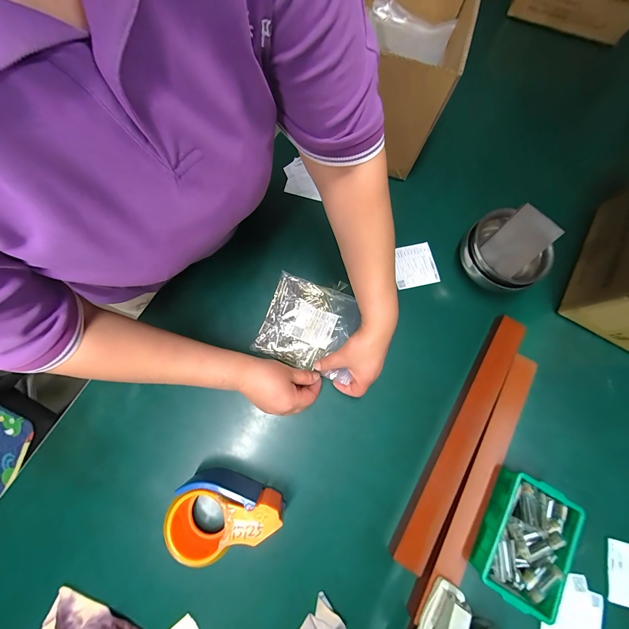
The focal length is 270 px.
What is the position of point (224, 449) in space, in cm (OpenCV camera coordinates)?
(-13.6, 20.4, 40.3)

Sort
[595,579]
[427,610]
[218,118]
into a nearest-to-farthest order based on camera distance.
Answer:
1. [218,118]
2. [427,610]
3. [595,579]

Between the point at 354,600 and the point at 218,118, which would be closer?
the point at 218,118

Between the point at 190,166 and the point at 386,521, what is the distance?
0.501 m

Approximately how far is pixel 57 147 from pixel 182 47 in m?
0.093

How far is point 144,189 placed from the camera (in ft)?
0.644

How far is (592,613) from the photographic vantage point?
365 millimetres

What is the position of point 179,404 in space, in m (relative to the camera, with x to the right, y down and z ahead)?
(-0.209, 0.141, 0.415)

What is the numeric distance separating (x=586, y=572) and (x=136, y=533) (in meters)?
0.638

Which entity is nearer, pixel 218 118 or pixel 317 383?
pixel 218 118

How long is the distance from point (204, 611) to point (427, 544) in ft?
1.025

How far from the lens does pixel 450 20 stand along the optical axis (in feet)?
1.550

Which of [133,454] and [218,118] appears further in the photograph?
[133,454]

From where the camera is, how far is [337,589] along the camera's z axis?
366mm

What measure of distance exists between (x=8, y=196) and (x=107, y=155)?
5.6 centimetres

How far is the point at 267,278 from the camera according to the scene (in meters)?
0.466

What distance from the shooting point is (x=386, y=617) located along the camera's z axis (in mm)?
371

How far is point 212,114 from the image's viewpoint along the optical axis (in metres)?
0.195

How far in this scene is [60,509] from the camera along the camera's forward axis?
37.6 cm

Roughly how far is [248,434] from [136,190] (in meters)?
0.354

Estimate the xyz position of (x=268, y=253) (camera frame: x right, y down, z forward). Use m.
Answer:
(-0.083, -0.110, 0.483)

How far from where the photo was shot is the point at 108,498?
1.251 feet

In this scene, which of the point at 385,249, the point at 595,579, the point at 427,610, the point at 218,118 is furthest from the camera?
the point at 595,579
